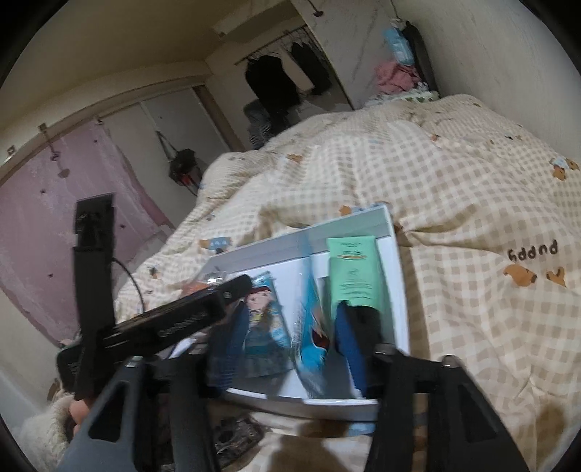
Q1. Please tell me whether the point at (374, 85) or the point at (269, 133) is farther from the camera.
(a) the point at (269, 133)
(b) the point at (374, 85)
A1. (a)

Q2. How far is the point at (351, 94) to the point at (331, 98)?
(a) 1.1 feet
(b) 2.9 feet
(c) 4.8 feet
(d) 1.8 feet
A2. (d)

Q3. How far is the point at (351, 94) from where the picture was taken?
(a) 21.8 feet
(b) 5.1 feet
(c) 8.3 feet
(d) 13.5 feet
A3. (b)

